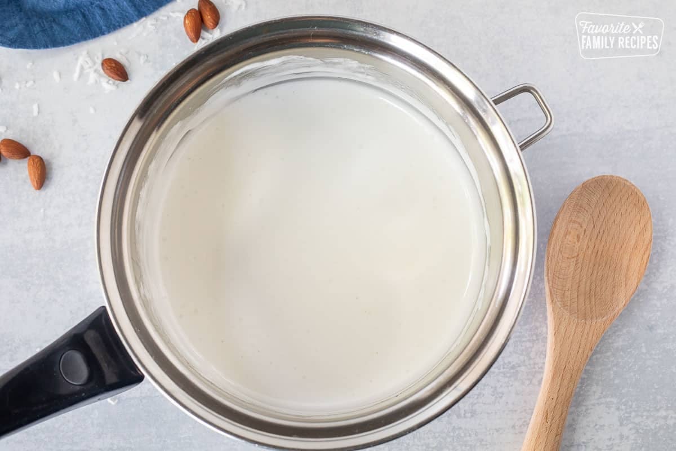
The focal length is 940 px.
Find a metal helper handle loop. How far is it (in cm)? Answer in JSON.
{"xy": [539, 102], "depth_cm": 46.4}
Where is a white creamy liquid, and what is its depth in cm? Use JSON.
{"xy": [318, 246], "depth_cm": 48.3}
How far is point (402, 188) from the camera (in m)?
0.49
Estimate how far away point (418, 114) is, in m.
0.50
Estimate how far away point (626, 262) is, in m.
0.51
